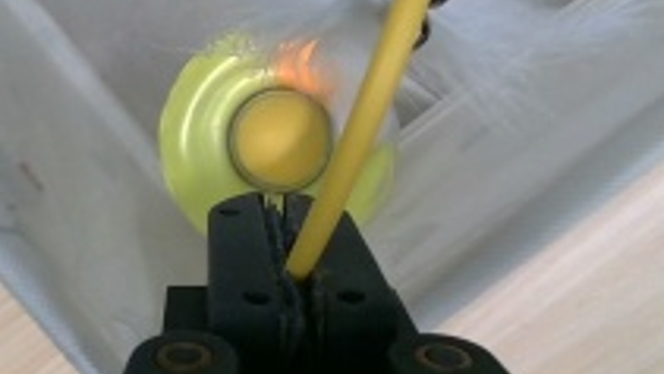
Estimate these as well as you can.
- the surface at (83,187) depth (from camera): 9.0in
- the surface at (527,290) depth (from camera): 14.0in
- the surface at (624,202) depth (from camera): 13.8in
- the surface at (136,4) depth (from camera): 12.6in
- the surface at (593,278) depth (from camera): 14.0in
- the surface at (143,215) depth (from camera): 10.6in
